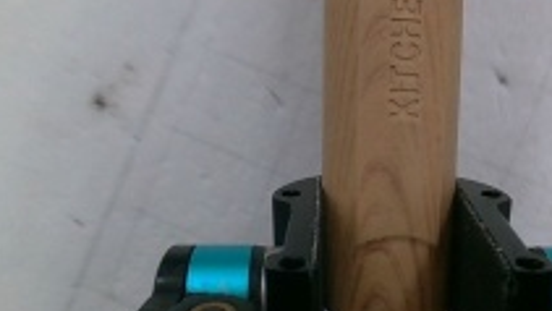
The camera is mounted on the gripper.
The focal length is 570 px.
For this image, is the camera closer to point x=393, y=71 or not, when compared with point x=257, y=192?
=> yes
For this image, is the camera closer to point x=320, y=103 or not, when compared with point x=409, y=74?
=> no
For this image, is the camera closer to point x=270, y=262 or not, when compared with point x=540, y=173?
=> yes
